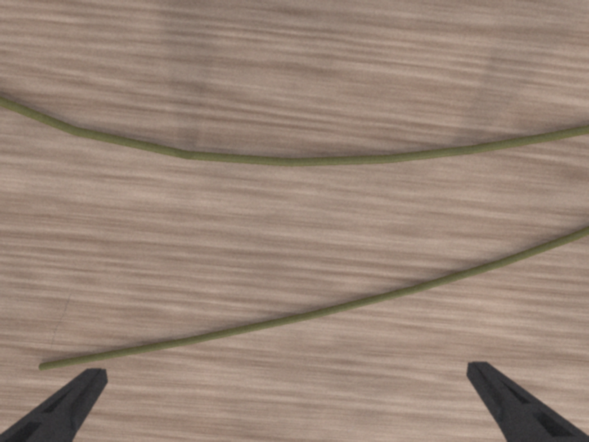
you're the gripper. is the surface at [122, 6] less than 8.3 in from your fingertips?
yes
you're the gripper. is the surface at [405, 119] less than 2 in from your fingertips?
no
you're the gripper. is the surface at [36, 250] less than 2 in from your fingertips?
no
